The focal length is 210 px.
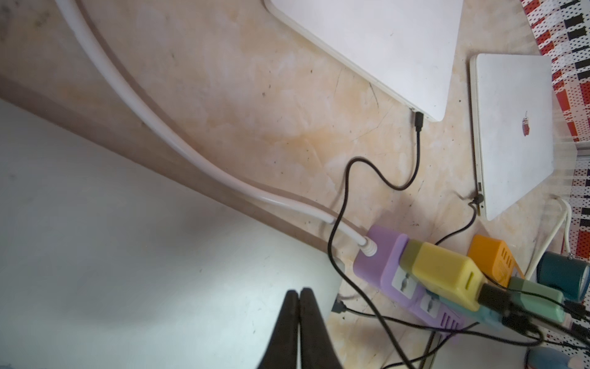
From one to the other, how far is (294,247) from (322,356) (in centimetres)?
8.7

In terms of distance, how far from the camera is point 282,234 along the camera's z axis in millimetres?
142

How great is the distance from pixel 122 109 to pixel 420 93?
0.793ft

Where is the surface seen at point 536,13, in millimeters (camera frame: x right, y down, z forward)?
(470, -312, 396)

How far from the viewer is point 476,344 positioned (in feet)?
0.941

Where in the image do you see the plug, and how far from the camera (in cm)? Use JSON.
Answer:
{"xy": [339, 306], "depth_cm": 17.3}

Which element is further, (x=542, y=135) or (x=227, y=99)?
(x=542, y=135)

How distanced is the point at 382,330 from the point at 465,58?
0.328 meters

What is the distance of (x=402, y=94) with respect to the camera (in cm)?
19.4

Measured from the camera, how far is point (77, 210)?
9.4 cm

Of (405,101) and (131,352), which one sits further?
(405,101)

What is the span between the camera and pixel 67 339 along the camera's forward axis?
9.5cm

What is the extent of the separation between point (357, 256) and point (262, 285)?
9.6 cm

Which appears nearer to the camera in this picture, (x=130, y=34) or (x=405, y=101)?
(x=130, y=34)

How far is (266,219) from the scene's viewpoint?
0.490 feet

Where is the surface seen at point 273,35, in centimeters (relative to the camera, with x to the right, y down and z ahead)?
(-1.5, -10.0, 14.7)

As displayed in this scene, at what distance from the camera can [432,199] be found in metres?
0.246

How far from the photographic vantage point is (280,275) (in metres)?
0.143
